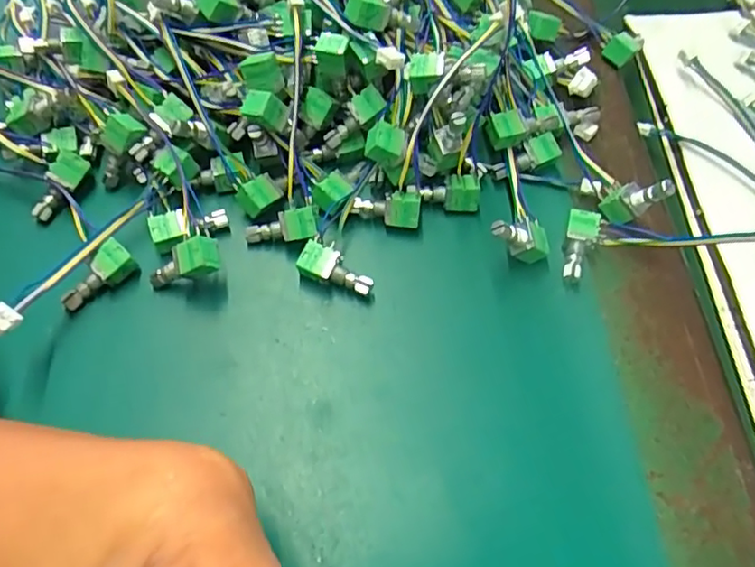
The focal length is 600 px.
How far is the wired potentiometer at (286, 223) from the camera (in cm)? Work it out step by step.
Endpoints: (245, 234), (317, 220)
True span ≈ 2.8 cm
Apparent span = √((317 − 245)² + (234 − 220)²) = 73 px
Distance from the camera = focal length × true span / apparent span = 600 × 2.8 / 73 = 23.0 cm
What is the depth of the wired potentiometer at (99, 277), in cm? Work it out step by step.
Endpoints: (61, 301), (128, 251)
True span ≈ 3.0 cm
Apparent span = √((128 − 61)² + (301 − 251)²) = 84 px
Distance from the camera = focal length × true span / apparent span = 600 × 3.0 / 84 = 21.4 cm
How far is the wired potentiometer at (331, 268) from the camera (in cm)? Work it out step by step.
Endpoints: (299, 254), (373, 281)
True span ≈ 2.9 cm
Apparent span = √((373 − 299)² + (281 − 254)²) = 79 px
Distance from the camera = focal length × true span / apparent span = 600 × 2.9 / 79 = 22.0 cm
